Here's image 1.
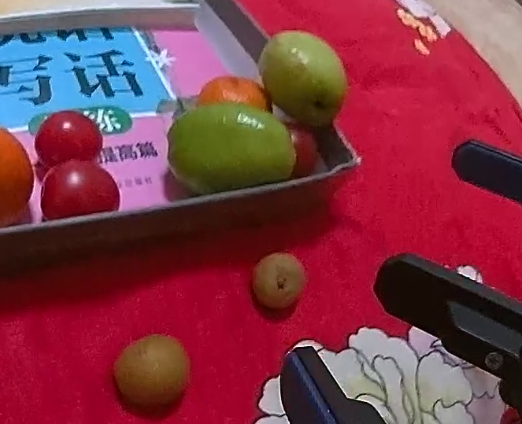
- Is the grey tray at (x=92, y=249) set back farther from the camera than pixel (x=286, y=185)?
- no
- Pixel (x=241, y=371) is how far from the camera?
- approx. 7.3 in
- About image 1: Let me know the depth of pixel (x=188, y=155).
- approx. 7.7 in
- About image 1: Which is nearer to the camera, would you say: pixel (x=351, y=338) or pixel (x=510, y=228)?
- pixel (x=351, y=338)
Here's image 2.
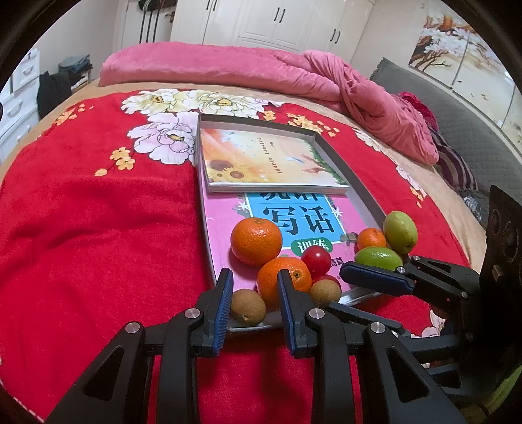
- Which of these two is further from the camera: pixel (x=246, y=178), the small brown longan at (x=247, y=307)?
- pixel (x=246, y=178)
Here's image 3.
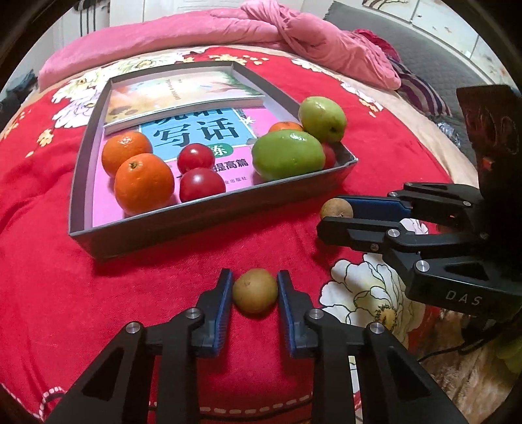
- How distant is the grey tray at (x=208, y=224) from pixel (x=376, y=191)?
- approx. 6.7 in
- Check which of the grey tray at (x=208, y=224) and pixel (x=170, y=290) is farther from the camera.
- the grey tray at (x=208, y=224)
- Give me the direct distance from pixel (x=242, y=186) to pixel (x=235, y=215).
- approx. 1.1 in
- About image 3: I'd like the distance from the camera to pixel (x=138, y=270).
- approx. 4.2 in
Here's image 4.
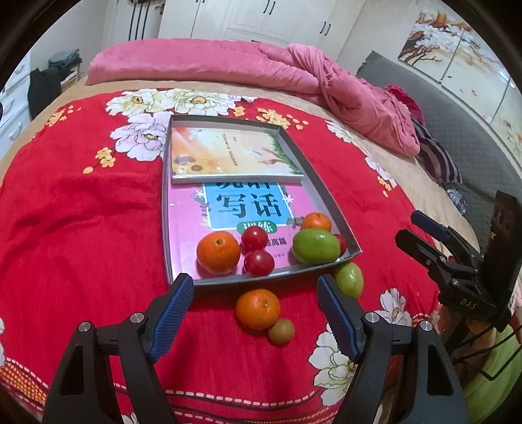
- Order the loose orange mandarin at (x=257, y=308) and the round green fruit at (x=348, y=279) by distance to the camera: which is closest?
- the loose orange mandarin
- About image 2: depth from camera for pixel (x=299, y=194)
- approx. 9.7 in
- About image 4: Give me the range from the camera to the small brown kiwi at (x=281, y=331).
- approx. 6.7 in
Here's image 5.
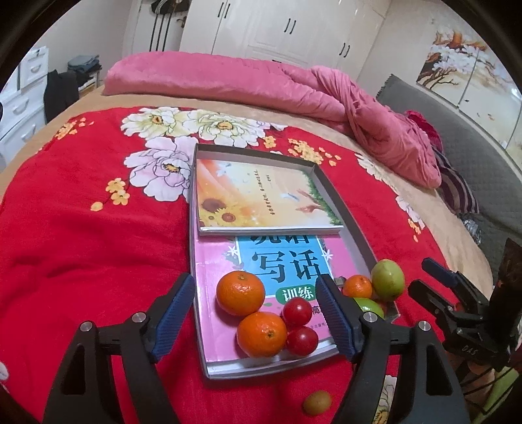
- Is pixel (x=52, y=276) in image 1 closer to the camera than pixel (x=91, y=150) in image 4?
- yes
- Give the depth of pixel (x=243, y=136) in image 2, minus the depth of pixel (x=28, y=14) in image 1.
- 2.5 in
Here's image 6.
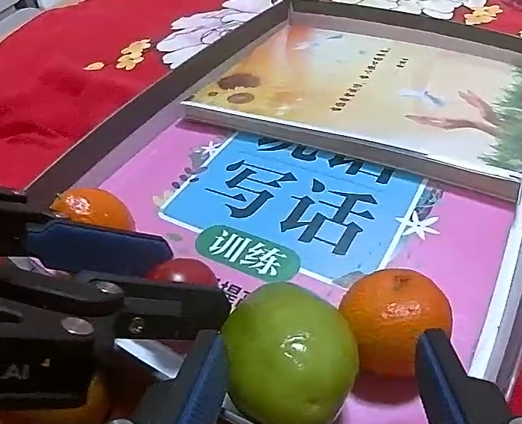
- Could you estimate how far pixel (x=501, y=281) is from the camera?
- approx. 6.6 in
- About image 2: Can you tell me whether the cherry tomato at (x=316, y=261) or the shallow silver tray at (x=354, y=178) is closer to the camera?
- the cherry tomato
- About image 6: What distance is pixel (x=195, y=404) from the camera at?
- approx. 3.4 in
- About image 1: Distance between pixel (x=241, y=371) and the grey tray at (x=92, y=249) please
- approx. 3.0 in
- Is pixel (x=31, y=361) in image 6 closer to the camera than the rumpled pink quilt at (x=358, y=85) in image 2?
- yes
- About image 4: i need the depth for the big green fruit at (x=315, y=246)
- approx. 7.9 in
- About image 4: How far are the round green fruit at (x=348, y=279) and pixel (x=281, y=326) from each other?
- approx. 3.8 in
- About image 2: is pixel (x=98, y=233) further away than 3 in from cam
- yes
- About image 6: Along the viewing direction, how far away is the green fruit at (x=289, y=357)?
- approx. 4.5 in
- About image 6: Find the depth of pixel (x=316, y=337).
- approx. 4.6 in
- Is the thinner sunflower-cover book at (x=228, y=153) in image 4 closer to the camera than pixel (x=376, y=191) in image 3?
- no
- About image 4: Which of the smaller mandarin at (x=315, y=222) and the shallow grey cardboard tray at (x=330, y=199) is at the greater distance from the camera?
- the shallow grey cardboard tray
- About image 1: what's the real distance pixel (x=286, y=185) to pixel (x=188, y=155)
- approx. 1.7 in
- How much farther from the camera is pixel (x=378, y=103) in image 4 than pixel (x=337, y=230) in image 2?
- 12.3 in
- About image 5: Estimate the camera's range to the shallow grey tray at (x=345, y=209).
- approx. 11.4 in
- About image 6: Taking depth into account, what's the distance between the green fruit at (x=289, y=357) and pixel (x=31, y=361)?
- approx. 2.5 in
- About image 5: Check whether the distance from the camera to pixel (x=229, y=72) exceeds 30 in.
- no
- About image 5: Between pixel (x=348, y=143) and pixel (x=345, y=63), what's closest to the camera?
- pixel (x=348, y=143)
